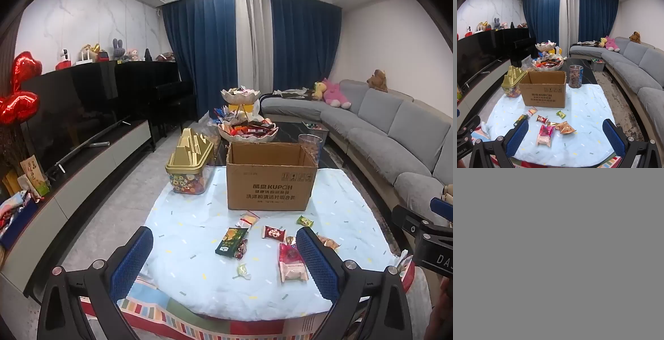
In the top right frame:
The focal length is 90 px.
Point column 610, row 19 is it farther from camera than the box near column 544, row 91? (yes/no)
yes

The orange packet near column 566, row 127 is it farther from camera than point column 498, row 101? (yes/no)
no

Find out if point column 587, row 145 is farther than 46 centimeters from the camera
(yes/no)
no

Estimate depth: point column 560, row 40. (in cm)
252.3 centimeters

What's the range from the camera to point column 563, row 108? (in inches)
18.7 inches

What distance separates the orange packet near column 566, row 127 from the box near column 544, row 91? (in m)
0.194 meters

